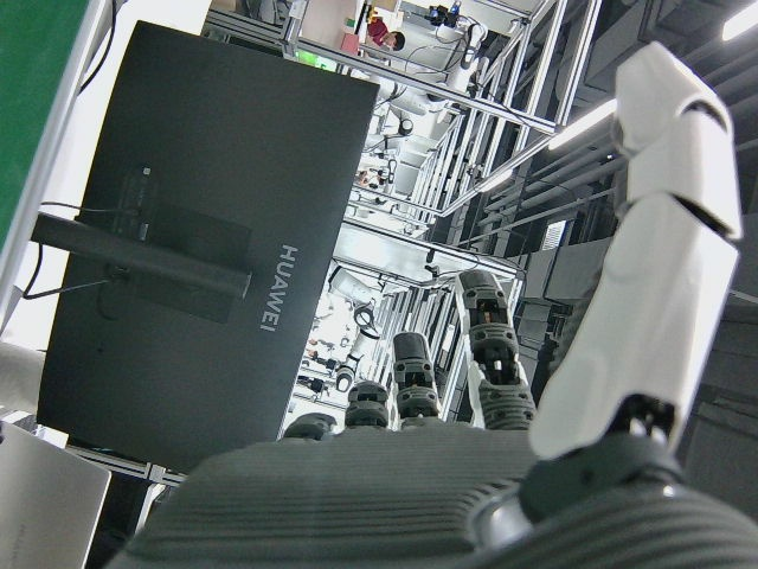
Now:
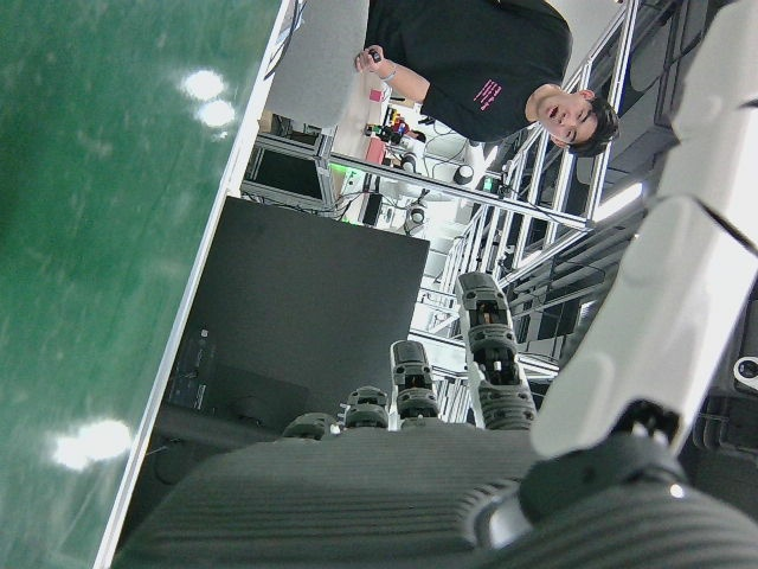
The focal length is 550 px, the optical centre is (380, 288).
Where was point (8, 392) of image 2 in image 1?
out of view
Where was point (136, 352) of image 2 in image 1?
[22, 34]
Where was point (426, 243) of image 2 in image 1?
[376, 87]
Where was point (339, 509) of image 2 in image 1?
on the gripper
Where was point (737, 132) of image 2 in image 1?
moved
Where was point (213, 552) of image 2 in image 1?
on the gripper
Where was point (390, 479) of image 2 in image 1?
on the gripper
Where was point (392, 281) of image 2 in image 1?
[339, 124]
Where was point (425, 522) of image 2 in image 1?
on the gripper
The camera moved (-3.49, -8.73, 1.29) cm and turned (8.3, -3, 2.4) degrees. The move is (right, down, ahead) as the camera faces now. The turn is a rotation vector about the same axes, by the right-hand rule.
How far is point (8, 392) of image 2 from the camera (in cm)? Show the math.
Same point in image 1: out of view, so can't triangulate
Depth by eye ≈ 13.5 cm
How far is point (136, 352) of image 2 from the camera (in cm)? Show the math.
Same point in image 1: (22, 34)
Lens distortion: small
With the camera's turn undone = (22, 34) rotated by (-8.3, 3, -2.4) degrees = (71, 144)
Shift in y = 144 − 352 = -208 px
Pixels from centre = 144 − 288 = -144 px
Depth = (focal length × move down − pixels from centre × move ahead) / shift = (550 × (-8.73) − (-144) × 1.29) / (-208) = (-4801.5 − (-185.76)) / (-208) = -4615.74 / (-208) = 22.2 cm
